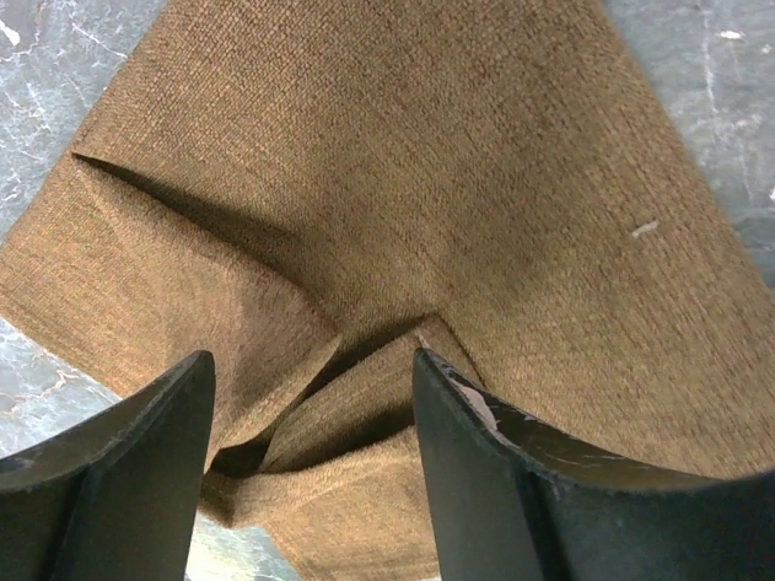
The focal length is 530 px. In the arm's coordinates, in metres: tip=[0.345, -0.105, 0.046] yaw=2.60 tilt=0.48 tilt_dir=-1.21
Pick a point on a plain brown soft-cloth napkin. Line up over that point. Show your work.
Plain brown soft-cloth napkin: at (365, 178)
Going straight down, the gripper lands at: (328, 335)
Error right in the picture ≈ 0.006 m
Error up in the picture ≈ 0.047 m
Picture right, in the arm's axes = (cos(yaw), sin(yaw)) = (cos(2.60), sin(2.60)) = (-0.857, 0.516)
Picture up, in the arm's axes = (-sin(yaw), cos(yaw)) = (-0.516, -0.857)
Move = error right × picture right + error up × picture up = 0.006 × (-0.857, 0.516) + 0.047 × (-0.516, -0.857) = (-0.029, -0.037) m
New position = tip + move = (0.345, -0.105) + (-0.029, -0.037) = (0.316, -0.142) m
Distance to move = √((-0.029)² + (-0.037)²) = 0.047 m
Lined up before moving (within 0.02 m)? 0.047 ≥ 0.02, so no
